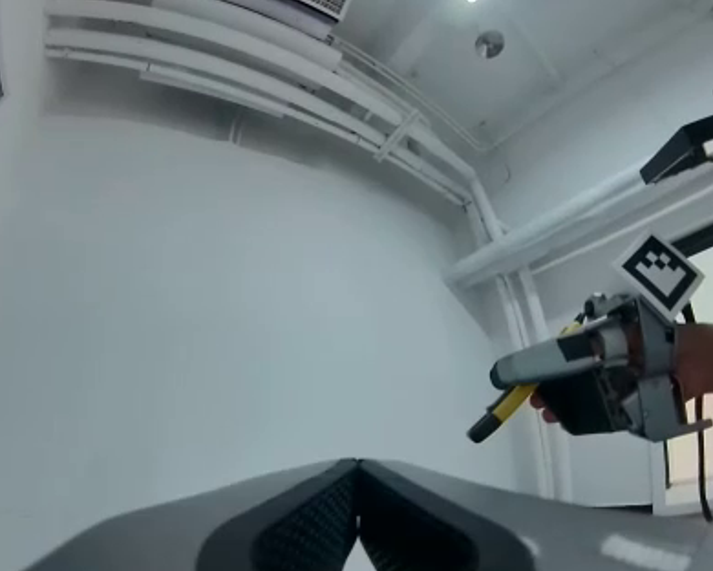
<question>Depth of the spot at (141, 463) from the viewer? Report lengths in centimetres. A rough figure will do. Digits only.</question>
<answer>59</answer>
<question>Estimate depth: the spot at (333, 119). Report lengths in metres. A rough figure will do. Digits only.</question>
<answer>1.42</answer>
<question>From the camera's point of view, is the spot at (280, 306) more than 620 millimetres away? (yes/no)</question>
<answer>Yes.</answer>
